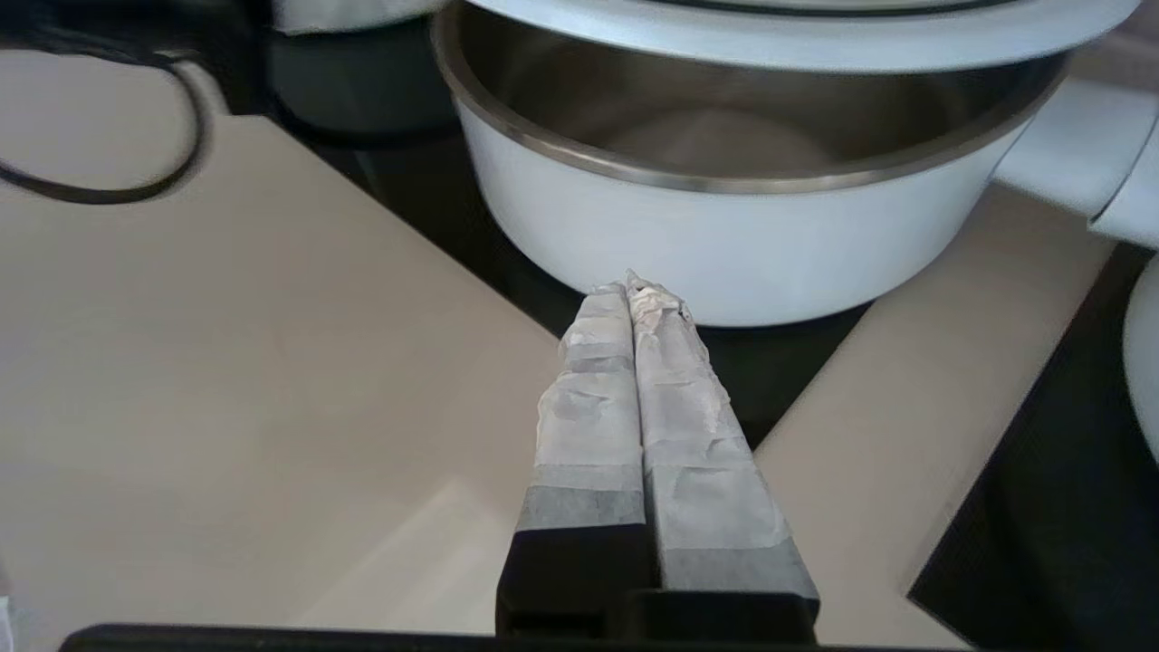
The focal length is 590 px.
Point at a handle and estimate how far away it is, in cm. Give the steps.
Location: (1080, 161)
Endpoints: (1076, 212), (1110, 85)
Size in the image = √((1110 − 1076)² + (212 − 85)²) = 131 px
Physical size ≈ 6.0 cm
Distance = focal length × physical size / size in the image = 590 × 6.0 / 131 = 27.0 cm
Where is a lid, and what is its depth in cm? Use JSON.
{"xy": [802, 34], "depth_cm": 19.8}
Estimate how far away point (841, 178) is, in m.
0.227
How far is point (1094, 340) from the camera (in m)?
0.295
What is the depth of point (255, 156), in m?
0.449
